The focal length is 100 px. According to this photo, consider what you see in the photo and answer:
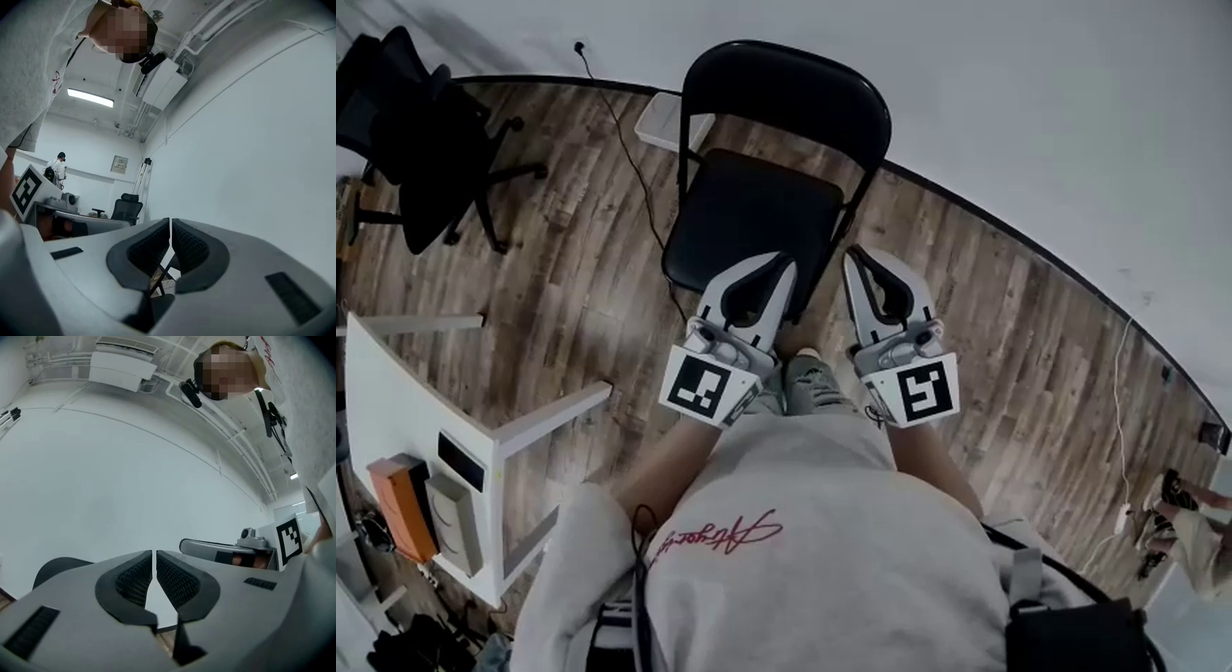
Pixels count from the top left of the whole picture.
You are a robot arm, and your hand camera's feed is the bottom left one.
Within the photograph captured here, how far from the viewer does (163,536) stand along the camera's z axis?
0.840 meters

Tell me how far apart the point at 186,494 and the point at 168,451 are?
56.7 centimetres

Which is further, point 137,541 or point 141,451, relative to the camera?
point 141,451

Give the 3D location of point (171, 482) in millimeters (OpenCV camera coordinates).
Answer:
(40, -224, 1027)

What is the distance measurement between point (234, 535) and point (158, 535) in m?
1.332

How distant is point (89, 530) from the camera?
56.1cm

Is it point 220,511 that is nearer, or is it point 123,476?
point 123,476

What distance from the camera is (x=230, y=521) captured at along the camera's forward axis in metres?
1.452

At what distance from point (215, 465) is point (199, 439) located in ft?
1.913

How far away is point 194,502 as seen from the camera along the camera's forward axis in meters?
1.119

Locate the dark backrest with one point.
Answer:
(59, 568)

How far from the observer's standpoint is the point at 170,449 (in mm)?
1160

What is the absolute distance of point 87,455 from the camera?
2.142 feet

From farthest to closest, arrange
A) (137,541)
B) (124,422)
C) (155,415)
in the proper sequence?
(155,415), (124,422), (137,541)

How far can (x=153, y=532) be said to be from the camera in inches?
31.59

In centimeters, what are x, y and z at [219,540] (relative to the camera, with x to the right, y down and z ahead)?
(67.9, 47.2, 120.3)

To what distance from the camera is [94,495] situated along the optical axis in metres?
0.630

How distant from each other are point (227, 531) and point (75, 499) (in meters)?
1.824
